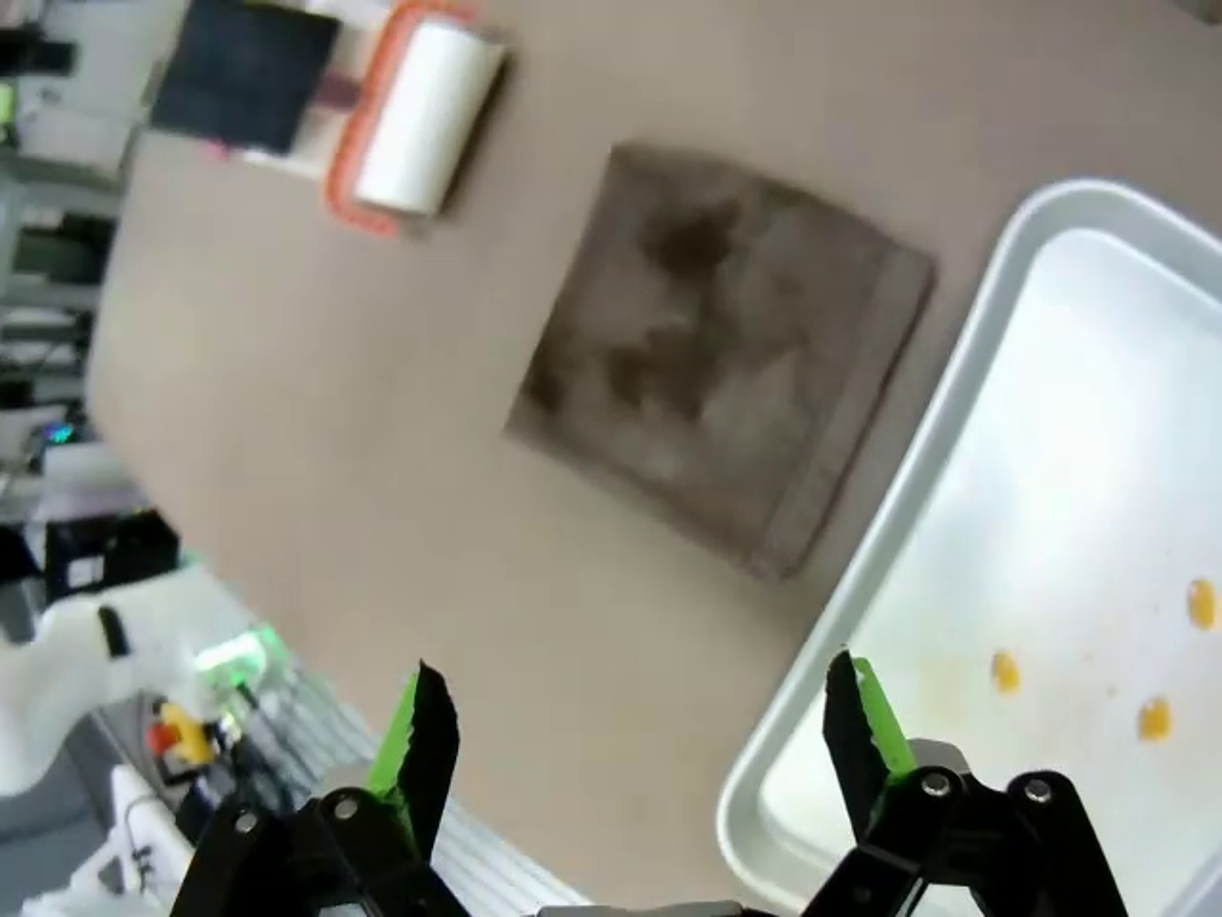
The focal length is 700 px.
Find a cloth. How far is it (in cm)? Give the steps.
Position in the image: (716, 383)
Endpoints: (645, 495), (788, 186)
Size in pixels = sqrt((788 - 645)**2 + (495 - 186)**2) = 340 px
Real size ~ 15.7 cm
Distance from the camera = focal length * real size / size in pixels = 700 * 15.7 / 340 = 32.3 cm
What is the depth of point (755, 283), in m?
0.30
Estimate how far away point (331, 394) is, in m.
0.43
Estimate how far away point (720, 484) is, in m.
0.31
